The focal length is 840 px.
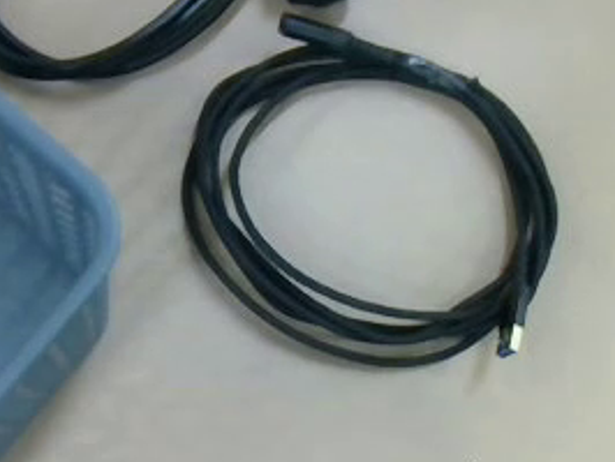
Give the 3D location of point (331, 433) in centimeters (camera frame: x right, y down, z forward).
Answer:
(1.1, 8.9, 36.2)

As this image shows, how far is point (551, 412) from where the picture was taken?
1.247 ft

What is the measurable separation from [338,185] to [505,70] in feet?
0.37

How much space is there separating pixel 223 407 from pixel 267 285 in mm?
57

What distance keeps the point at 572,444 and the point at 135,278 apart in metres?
0.22

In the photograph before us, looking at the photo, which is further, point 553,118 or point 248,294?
point 553,118

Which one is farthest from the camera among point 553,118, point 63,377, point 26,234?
point 553,118

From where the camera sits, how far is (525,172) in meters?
0.40

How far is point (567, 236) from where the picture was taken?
15.94 inches

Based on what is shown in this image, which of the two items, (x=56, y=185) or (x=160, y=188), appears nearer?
(x=56, y=185)

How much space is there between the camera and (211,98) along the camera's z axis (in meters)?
0.39

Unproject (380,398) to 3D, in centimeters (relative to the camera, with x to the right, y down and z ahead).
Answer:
(3.3, 7.4, 37.0)

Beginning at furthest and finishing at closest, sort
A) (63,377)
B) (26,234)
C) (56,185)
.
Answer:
(26,234), (63,377), (56,185)

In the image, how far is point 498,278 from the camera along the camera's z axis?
392 mm

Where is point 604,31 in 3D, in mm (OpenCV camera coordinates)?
(166, -113, 442)

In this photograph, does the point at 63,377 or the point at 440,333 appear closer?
the point at 63,377

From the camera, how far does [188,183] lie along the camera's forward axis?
37.4 centimetres

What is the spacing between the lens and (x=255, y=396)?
0.36 m

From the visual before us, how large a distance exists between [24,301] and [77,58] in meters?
0.12

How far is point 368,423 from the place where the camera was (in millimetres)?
365

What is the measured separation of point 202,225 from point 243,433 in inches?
3.72

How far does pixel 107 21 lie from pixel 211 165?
97mm

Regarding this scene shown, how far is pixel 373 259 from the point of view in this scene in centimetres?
38.6
